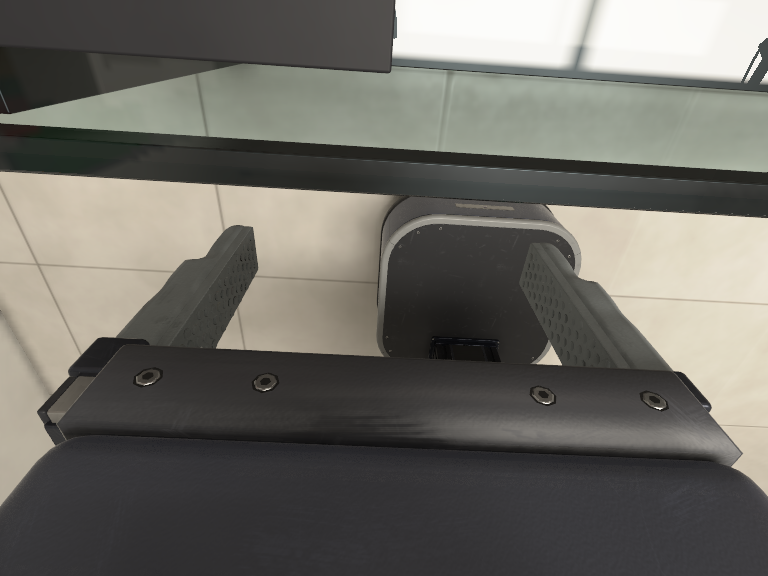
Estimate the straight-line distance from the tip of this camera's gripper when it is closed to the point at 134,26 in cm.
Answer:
20.6

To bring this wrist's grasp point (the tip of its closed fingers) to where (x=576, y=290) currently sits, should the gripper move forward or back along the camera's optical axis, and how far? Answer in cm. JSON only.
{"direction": "back", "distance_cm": 3.5}

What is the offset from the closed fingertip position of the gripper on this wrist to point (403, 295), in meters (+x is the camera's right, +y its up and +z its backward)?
(0.045, -0.032, -0.814)

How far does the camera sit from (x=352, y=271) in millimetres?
1233

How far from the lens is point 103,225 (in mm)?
1153

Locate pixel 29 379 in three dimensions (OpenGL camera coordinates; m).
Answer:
(-1.307, -0.337, -1.451)

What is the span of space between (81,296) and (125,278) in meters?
0.18

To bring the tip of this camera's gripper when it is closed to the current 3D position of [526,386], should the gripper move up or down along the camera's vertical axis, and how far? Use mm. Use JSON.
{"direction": "down", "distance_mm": 32}

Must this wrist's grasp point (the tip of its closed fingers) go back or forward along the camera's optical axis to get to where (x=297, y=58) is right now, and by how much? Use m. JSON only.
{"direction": "forward", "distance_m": 0.068}

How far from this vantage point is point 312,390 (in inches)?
2.75

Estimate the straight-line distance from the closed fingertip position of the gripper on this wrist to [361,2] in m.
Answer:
0.15

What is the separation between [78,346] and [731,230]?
7.081 feet

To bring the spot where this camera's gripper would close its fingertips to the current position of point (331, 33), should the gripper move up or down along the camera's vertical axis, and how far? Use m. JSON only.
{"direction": "up", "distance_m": 0.132}

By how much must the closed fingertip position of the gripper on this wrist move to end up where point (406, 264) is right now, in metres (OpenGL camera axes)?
(0.050, 0.042, -0.767)

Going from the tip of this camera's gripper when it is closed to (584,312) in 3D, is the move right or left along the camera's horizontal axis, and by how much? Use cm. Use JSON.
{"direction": "right", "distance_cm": 5.7}

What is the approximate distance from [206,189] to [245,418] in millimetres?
1168

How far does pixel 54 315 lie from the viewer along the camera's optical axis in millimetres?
1335

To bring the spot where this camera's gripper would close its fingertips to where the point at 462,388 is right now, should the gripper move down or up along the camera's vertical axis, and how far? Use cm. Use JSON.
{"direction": "down", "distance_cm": 3.2}

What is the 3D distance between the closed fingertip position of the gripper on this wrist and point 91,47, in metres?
0.22

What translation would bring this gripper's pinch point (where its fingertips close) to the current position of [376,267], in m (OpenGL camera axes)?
(-0.026, 0.050, -1.061)
